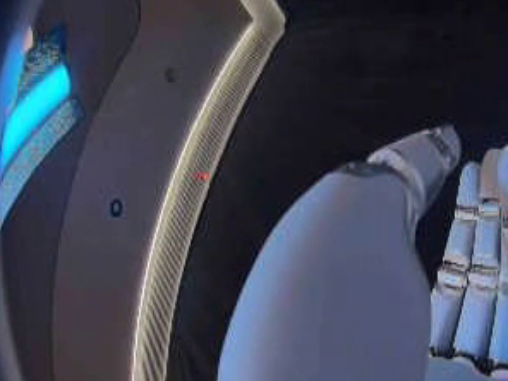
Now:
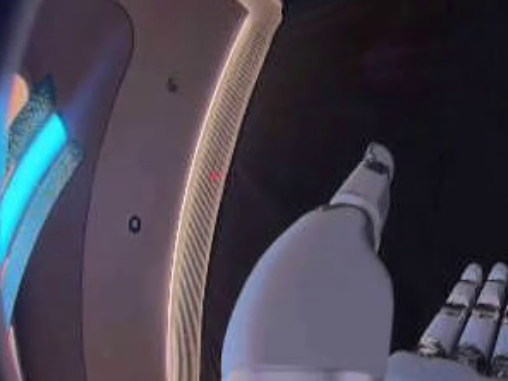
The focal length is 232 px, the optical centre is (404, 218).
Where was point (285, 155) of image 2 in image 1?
[274, 164]
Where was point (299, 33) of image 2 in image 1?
[299, 49]
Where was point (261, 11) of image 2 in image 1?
[265, 22]
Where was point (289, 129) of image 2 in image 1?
[280, 140]
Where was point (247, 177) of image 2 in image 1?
[234, 182]
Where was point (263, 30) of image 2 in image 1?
[264, 40]
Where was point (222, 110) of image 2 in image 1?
[215, 111]
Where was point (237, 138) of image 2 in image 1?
[227, 142]
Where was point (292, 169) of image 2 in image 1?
[280, 178]
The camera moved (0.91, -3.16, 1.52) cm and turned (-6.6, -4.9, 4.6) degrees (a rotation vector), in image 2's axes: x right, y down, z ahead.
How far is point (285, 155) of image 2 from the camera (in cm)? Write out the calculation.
Match in image 1: (274, 164)
Lens distortion: too large to triangulate
Depth by eye ≈ 91.8 cm
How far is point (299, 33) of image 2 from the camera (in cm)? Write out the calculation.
Match in image 1: (299, 49)
Lens distortion: too large to triangulate
Depth by eye ≈ 113.5 cm
